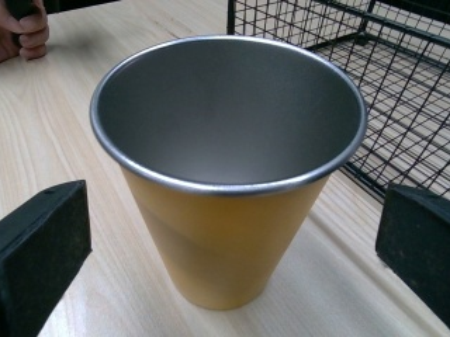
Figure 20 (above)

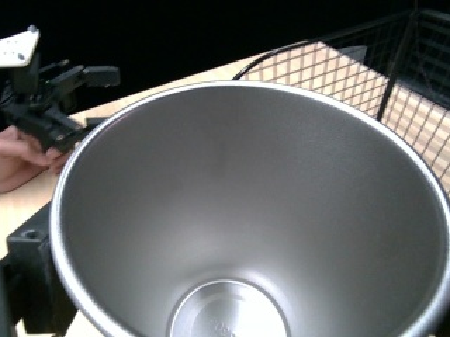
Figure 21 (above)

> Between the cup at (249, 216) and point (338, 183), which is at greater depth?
The cup at (249, 216)
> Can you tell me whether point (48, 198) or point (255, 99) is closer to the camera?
Point (255, 99)
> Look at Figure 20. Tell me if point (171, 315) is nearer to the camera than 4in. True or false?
False
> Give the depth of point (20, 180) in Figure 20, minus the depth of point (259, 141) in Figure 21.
4.4in
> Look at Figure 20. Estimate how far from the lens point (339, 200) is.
~8.5in
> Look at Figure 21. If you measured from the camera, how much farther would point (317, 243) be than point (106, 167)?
~1.0in
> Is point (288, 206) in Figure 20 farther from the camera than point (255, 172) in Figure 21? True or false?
False
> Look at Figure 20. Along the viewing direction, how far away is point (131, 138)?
~4.8in
